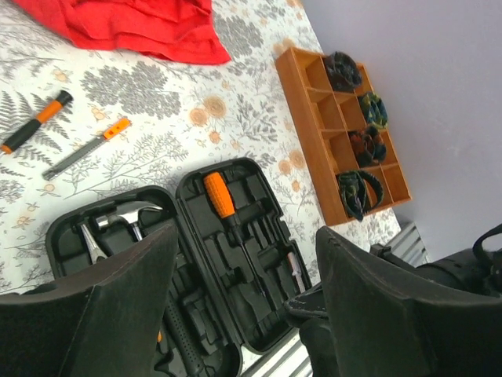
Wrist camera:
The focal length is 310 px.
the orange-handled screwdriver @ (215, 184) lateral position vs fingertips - Left: 2 inches.
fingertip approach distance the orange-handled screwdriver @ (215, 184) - 8 inches.
